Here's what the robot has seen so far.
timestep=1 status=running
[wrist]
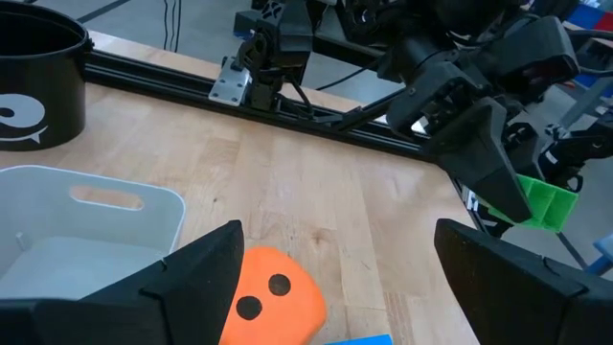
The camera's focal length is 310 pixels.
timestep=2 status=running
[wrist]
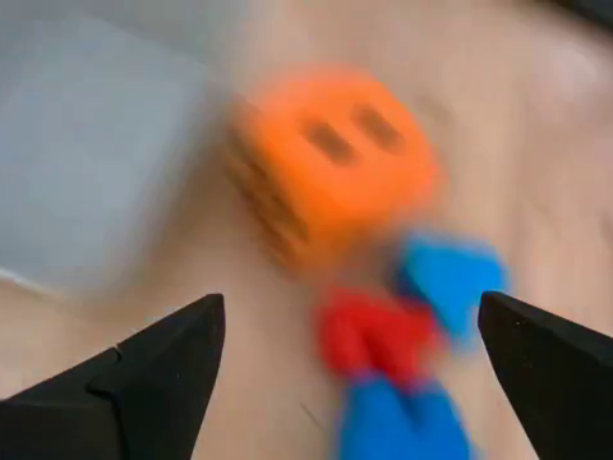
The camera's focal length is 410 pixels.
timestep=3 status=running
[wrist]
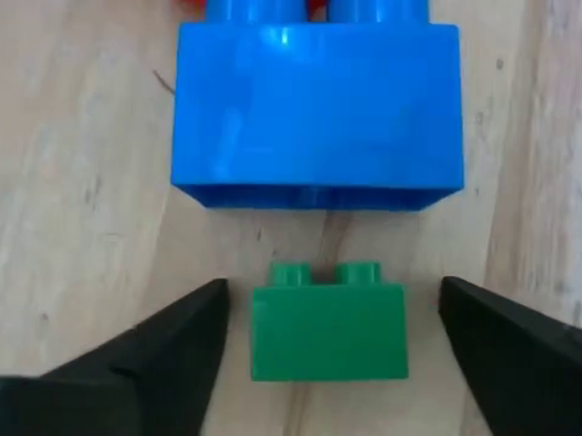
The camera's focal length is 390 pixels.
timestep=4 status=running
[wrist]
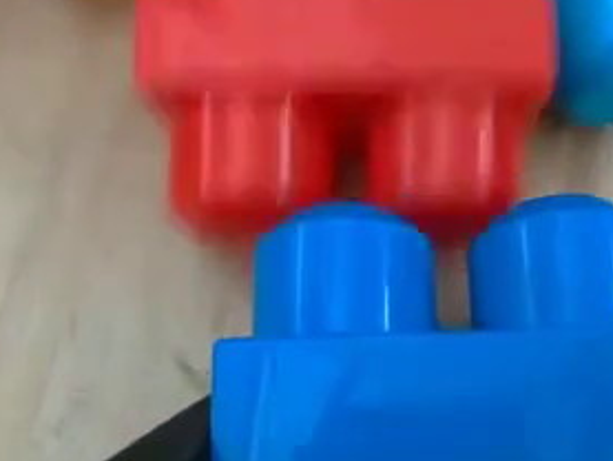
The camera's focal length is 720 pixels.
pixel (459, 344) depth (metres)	0.088
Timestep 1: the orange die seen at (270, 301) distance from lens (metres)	0.215
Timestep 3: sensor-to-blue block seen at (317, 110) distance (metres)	0.088
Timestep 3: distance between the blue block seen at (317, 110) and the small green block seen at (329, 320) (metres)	0.046
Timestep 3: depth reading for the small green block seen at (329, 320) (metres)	0.083
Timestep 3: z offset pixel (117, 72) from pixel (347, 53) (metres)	0.036
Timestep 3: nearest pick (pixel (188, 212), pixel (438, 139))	pixel (438, 139)
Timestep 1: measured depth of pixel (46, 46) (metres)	0.370
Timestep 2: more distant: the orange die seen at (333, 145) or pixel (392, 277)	pixel (392, 277)
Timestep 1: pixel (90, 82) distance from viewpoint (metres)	0.468
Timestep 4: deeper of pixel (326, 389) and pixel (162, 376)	pixel (162, 376)
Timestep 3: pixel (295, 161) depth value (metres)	0.087
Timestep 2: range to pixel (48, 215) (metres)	0.223
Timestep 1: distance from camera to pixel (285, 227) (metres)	0.369
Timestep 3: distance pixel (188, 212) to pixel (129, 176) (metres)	0.022
